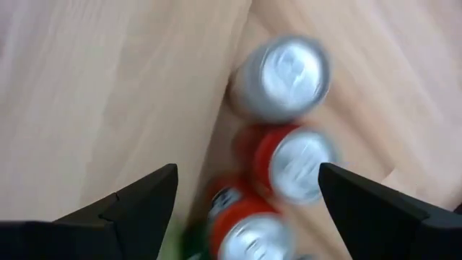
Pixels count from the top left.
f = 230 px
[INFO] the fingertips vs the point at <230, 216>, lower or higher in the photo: Higher.
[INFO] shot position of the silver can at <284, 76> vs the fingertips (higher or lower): Higher.
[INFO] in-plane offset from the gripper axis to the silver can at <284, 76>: Right 2.8 centimeters; up 3.4 centimeters.
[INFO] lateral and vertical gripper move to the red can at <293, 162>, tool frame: Right 3.5 centimeters; down 2.4 centimeters.
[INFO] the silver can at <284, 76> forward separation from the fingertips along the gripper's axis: 7.3 centimeters.
